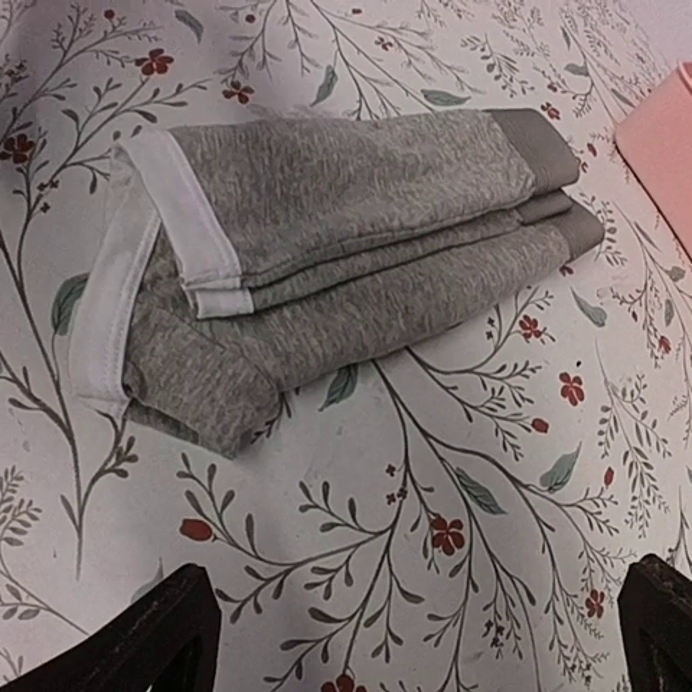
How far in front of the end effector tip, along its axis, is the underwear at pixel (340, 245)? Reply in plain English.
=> For the fingertips to be even with the underwear at pixel (340, 245), the arm must advance 10.6cm.
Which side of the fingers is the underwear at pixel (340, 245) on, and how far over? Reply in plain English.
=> Relative to the jaws, the side-to-side position of the underwear at pixel (340, 245) is 2.6cm left.
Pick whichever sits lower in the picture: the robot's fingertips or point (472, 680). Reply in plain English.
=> In the picture, point (472, 680) appears lower than the robot's fingertips.
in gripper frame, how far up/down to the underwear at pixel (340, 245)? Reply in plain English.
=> In the gripper's frame, the vertical correction needed to align with the underwear at pixel (340, 245) is 4.6cm up.
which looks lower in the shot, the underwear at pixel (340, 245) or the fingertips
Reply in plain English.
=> In the shot, the fingertips appear lower than the underwear at pixel (340, 245).
